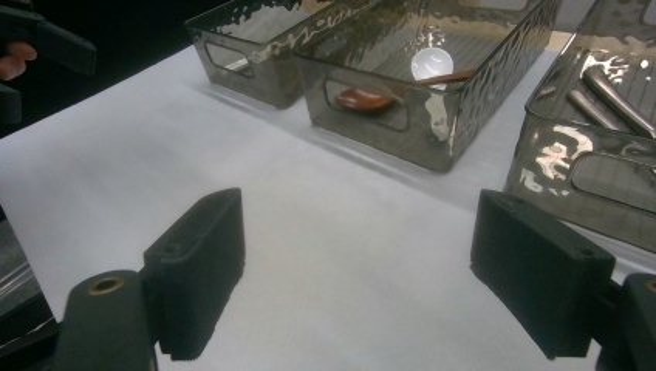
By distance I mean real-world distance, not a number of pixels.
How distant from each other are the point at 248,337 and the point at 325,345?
4.9 cm

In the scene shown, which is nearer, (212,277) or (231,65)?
(212,277)

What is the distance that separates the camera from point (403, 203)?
259mm

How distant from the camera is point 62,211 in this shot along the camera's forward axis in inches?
12.39

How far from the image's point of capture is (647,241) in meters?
0.197

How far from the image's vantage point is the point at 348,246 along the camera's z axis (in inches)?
9.42

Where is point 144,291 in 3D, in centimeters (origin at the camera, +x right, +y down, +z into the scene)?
(-3.5, 2.0, 6.3)

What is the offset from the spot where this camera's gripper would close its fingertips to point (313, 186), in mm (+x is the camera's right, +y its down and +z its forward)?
(-21, -6, 174)

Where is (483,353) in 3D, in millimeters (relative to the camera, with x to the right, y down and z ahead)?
(84, 90, 180)

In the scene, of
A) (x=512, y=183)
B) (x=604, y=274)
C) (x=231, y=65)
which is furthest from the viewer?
(x=231, y=65)

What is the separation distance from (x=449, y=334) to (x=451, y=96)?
0.146 metres

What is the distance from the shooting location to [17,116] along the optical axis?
0.665ft

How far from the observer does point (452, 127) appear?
9.39 inches

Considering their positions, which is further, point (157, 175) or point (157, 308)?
point (157, 175)

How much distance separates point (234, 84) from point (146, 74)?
7.15 inches

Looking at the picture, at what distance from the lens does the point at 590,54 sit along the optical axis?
356 millimetres

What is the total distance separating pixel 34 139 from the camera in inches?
16.30

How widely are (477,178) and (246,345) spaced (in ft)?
0.672

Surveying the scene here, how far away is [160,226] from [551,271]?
0.283 metres

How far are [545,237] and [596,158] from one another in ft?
0.557

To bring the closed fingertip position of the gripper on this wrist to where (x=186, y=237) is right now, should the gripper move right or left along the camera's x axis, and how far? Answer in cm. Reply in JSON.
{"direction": "left", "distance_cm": 3.9}

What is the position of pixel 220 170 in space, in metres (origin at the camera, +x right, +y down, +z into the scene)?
(-0.102, -0.014, 0.319)

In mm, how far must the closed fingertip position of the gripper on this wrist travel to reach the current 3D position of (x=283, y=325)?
129

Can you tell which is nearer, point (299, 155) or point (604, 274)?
point (604, 274)

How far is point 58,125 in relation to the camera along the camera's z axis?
0.430m

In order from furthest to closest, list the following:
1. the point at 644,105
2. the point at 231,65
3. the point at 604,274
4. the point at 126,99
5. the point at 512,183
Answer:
the point at 126,99, the point at 231,65, the point at 644,105, the point at 512,183, the point at 604,274

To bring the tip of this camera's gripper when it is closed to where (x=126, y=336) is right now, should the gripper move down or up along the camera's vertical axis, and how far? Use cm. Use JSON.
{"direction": "down", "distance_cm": 1.6}
